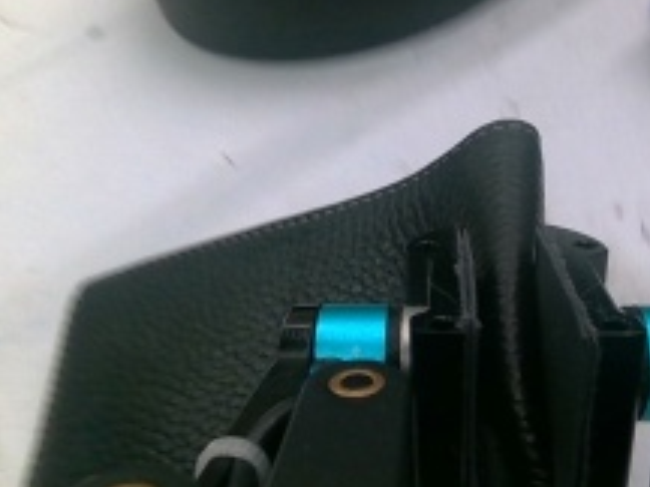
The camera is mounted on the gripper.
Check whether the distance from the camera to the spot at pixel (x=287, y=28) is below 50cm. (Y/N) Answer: Y
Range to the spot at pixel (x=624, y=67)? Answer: 17.7cm
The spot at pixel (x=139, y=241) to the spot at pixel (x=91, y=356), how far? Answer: 4.3cm
